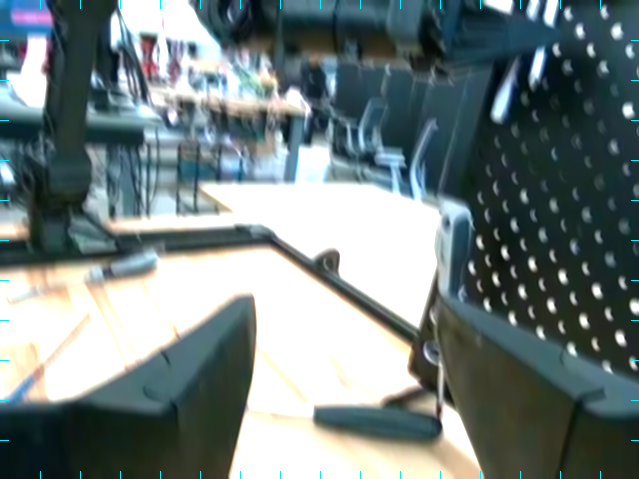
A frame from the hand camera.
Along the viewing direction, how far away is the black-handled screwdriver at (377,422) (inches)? 15.4 inches
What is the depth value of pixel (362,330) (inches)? 23.3 inches
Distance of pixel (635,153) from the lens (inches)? 11.8 inches
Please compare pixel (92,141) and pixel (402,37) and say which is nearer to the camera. pixel (402,37)
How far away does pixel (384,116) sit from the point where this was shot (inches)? 202.6 inches
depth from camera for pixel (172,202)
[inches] 118.8 inches
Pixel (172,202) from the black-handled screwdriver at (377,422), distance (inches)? 113.2 inches
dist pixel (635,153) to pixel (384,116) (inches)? 199.7 inches
